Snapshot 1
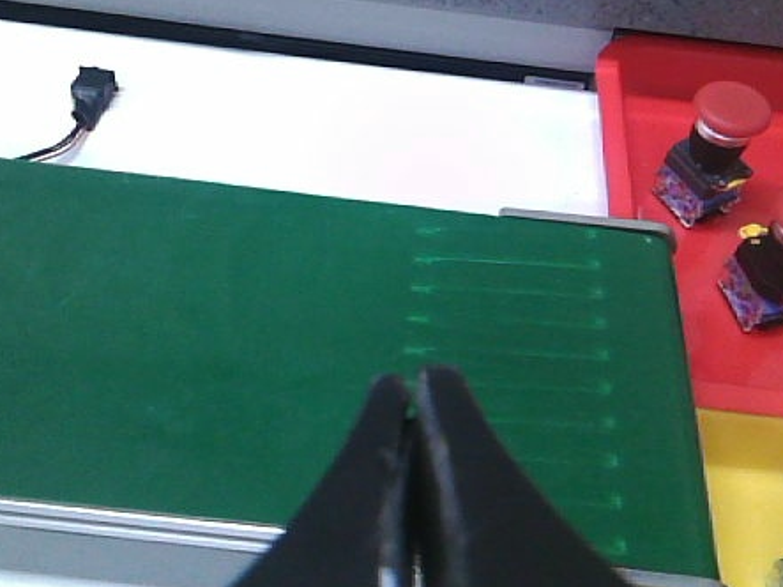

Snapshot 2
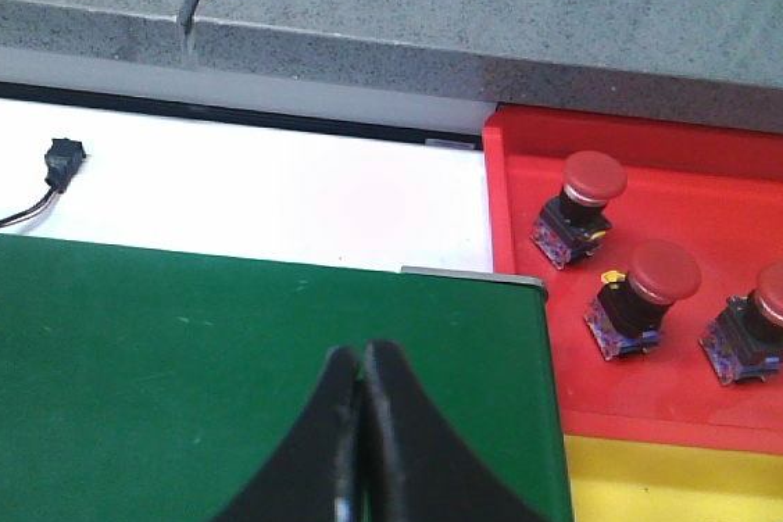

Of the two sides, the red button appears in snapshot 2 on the right.
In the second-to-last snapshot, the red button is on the right.
